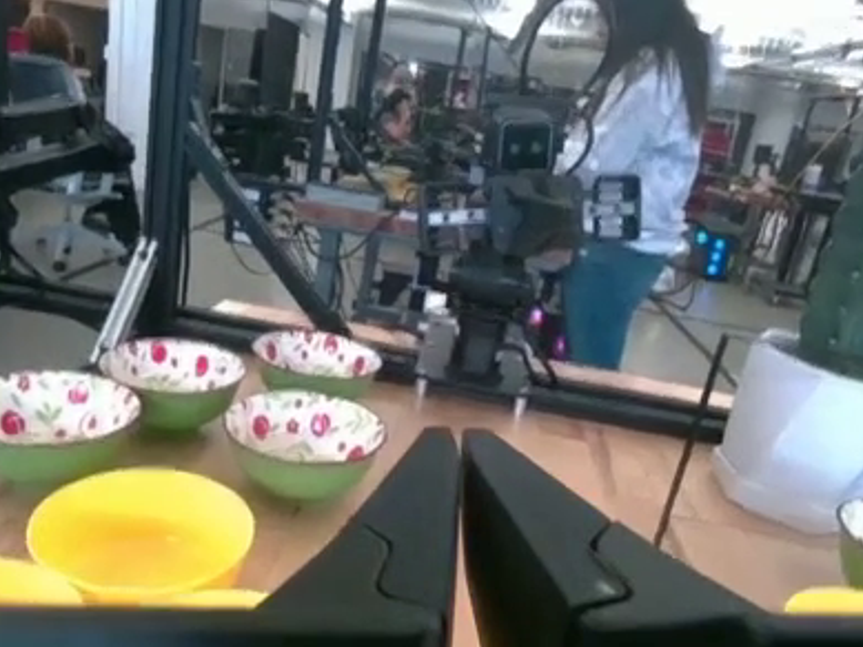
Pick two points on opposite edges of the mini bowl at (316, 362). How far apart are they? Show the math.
Actual size ≈ 10.2 cm
Edges: (256, 355), (375, 370)
Size in pixels = √((375 − 256)² + (370 − 355)²) = 120 px
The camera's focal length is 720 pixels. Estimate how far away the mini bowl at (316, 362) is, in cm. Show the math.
Distance = focal length × actual size ÷ size in pixels = 720 × 10.2 ÷ 120 = 61.2 cm
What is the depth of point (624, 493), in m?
0.563
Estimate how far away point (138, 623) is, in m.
0.034
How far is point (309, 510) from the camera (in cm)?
46.5
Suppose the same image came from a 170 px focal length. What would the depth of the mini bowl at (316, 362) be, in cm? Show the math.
Distance = focal length × actual size ÷ size in pixels = 170 × 10.2 ÷ 120 = 14.4 cm
